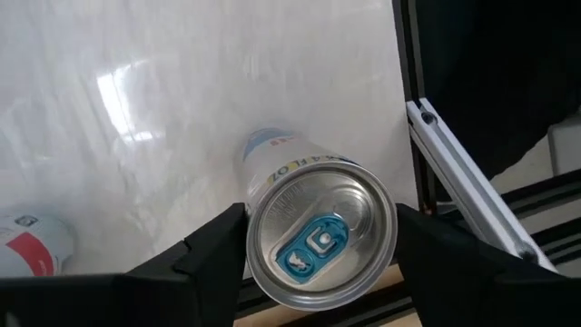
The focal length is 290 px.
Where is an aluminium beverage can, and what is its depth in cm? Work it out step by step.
Pixel: (321, 237)
Edge pixels: (249, 223), (394, 209)
Size in pixels = √((394 − 249)² + (223 − 209)²) = 146 px
Actual size ≈ 4.8 cm
Depth = focal length × actual size ÷ size in pixels = 290 × 4.8 ÷ 146 = 9.5 cm
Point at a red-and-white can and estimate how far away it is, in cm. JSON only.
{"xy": [37, 241], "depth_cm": 17.7}
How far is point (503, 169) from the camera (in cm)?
33.0
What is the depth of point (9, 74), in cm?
17.8
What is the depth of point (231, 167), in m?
0.23
